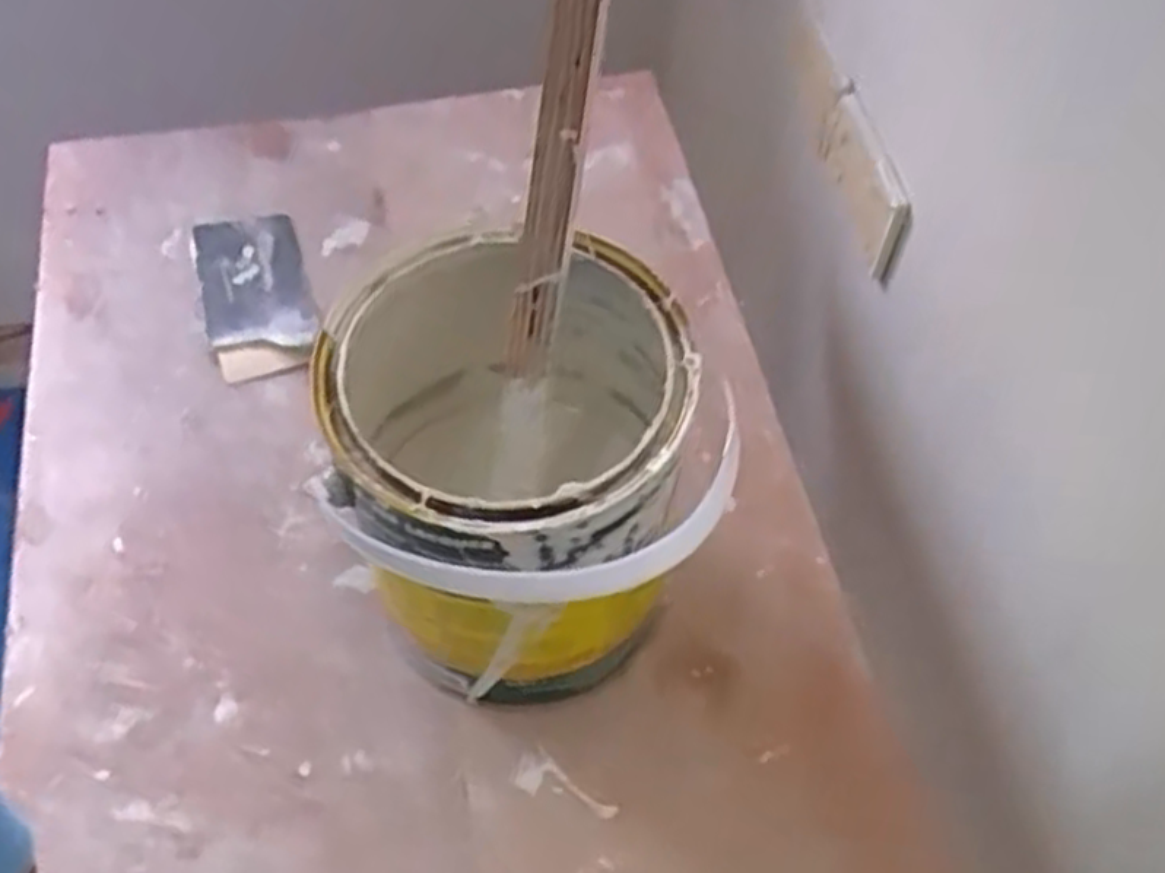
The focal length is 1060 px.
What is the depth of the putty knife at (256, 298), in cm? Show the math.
Edges: (245, 218), (272, 375)
True size across the line of sight ≈ 10.9 cm
Size in the image = √((272 - 245)² + (375 - 218)²) = 159 px
Depth = focal length · true size / size in the image = 1060 · 10.9 / 159 = 72.7 cm
